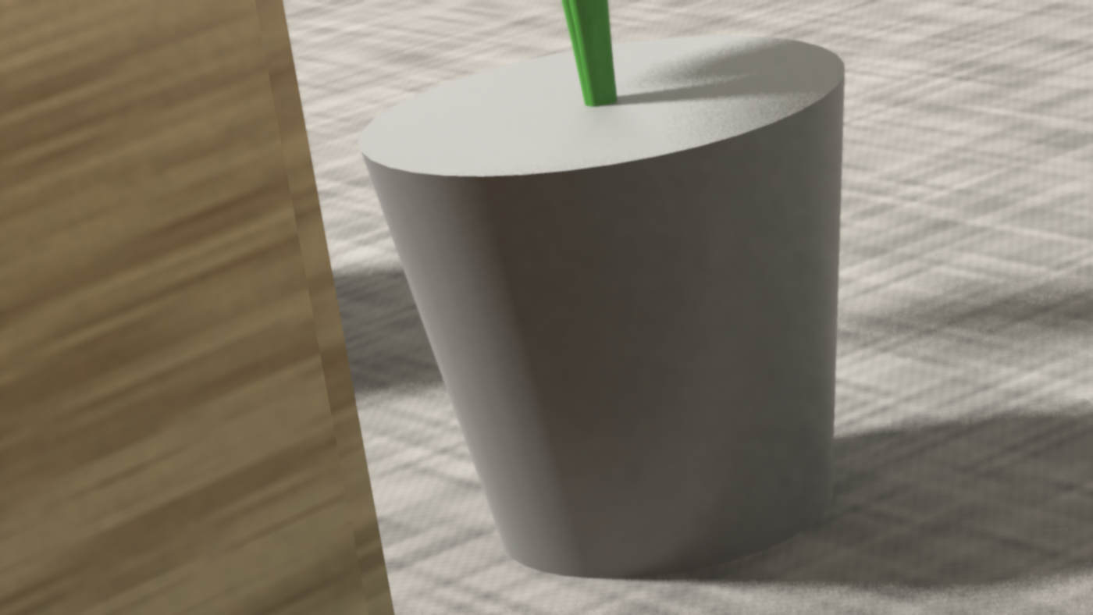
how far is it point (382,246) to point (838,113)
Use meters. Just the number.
0.237
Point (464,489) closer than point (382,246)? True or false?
true
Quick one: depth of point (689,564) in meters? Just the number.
0.645
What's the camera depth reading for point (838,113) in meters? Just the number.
0.640
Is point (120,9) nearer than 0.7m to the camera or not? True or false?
true
